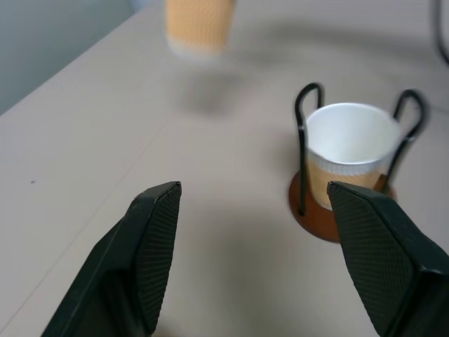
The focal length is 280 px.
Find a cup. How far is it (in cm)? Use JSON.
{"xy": [354, 142], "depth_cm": 24.9}
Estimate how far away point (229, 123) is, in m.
0.409
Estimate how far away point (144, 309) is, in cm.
6.6
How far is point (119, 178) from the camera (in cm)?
39.0
